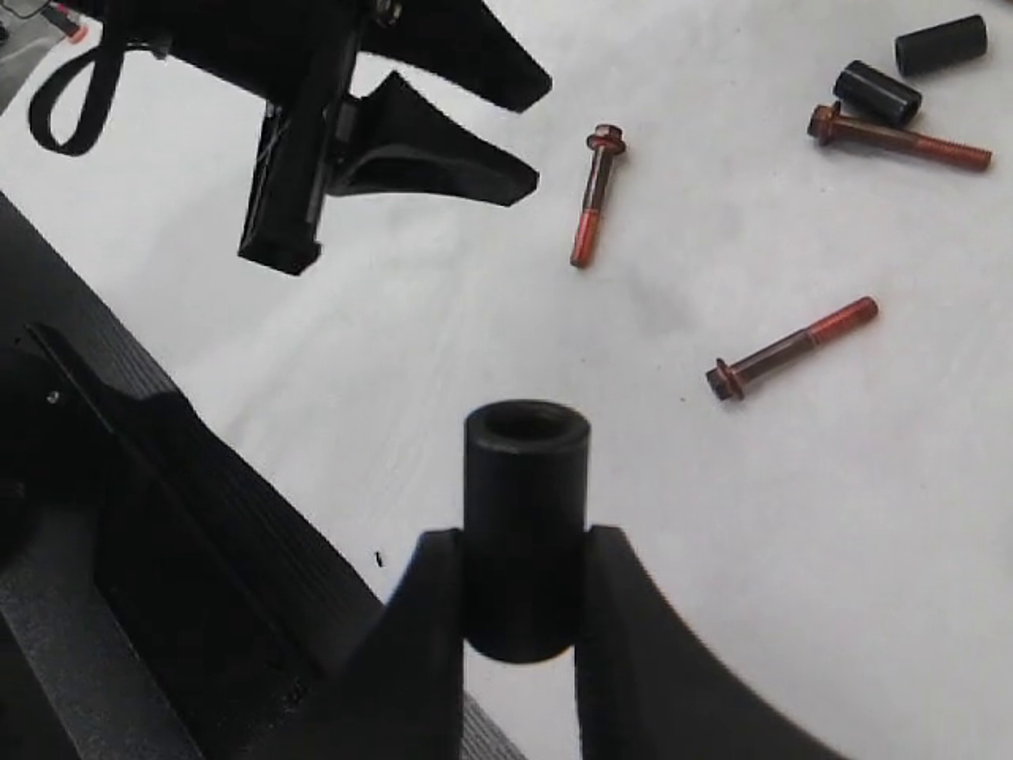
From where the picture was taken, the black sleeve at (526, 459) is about 4.0 in away.
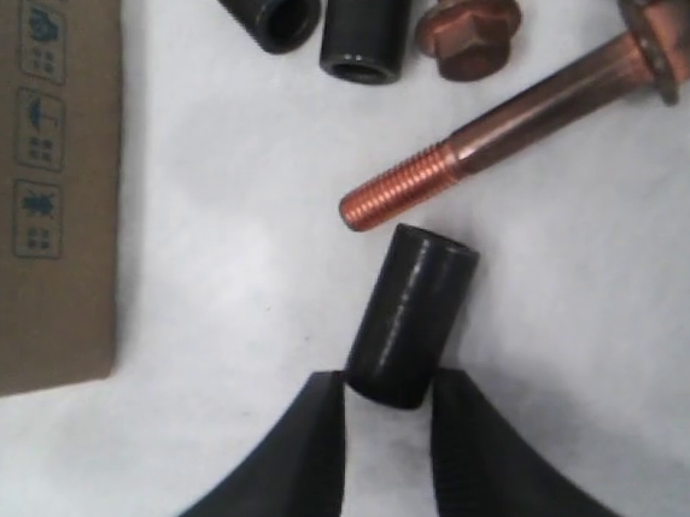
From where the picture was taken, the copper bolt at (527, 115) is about 4.7 in away.
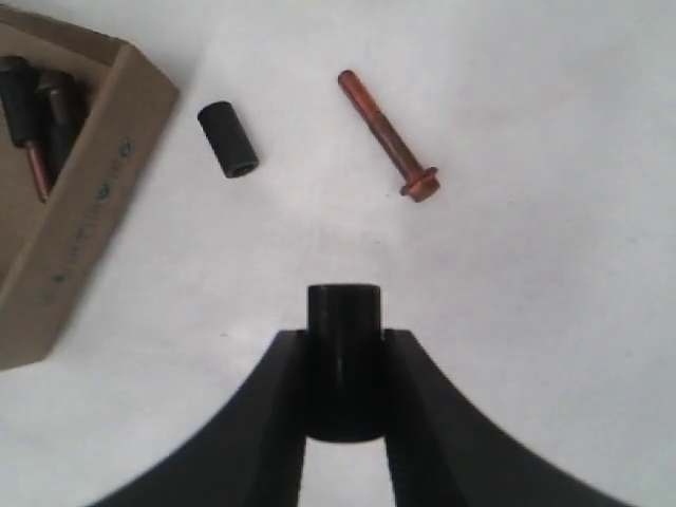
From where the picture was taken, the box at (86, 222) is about 9.8 in away.
